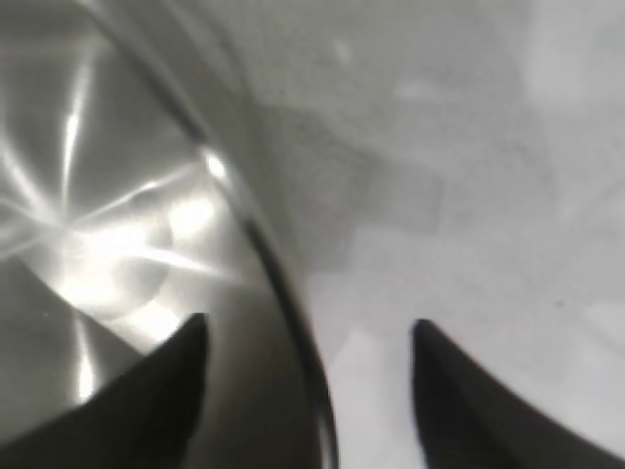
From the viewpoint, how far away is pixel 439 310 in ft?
0.672

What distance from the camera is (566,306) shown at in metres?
0.195

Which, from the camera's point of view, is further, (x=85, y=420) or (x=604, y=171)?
(x=604, y=171)

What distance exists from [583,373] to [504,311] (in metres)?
0.042

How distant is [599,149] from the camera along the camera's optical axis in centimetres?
17.3

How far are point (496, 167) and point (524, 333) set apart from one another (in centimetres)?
7.0

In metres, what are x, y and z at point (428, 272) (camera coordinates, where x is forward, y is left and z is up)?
(0.199, -0.045, -0.019)

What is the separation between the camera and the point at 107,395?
8.3 cm

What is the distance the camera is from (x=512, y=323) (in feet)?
0.662

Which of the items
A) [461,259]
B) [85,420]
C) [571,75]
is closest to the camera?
[85,420]

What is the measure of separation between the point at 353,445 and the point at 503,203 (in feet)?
0.424

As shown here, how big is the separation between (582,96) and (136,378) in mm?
160

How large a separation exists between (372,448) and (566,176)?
0.475 feet

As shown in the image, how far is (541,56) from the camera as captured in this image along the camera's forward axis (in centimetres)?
16.6

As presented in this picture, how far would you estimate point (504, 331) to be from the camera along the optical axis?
204mm

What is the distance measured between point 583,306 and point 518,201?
0.163 ft

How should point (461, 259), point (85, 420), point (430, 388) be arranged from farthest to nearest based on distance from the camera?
point (461, 259)
point (430, 388)
point (85, 420)

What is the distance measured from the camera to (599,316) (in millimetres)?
194

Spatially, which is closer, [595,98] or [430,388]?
[430,388]

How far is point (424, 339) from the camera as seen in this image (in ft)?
0.360

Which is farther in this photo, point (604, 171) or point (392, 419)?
point (392, 419)

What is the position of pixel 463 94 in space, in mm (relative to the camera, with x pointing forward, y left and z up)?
(173, -51, 45)

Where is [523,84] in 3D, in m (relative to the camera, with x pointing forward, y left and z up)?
(0.170, -0.070, 0.047)
